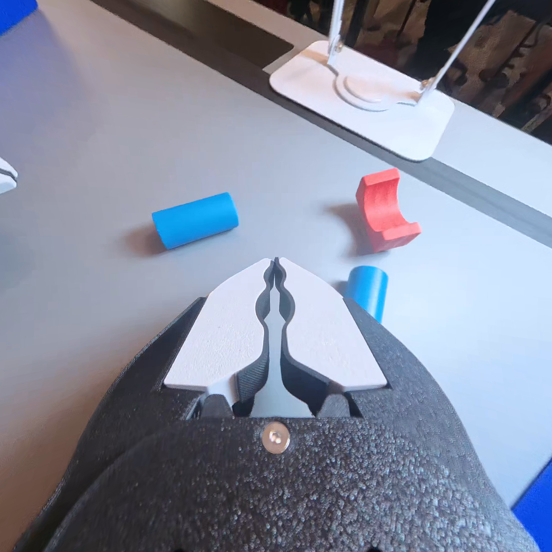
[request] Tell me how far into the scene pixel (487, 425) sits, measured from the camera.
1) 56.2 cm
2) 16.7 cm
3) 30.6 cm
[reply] 2
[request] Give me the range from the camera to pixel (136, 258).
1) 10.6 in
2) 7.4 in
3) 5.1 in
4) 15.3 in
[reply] 2
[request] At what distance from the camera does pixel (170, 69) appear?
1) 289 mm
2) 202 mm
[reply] 1
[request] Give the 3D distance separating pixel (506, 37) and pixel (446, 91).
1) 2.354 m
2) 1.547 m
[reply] 2
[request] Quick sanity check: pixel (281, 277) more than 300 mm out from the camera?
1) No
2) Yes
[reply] 1
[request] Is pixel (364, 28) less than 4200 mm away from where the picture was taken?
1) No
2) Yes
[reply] 2
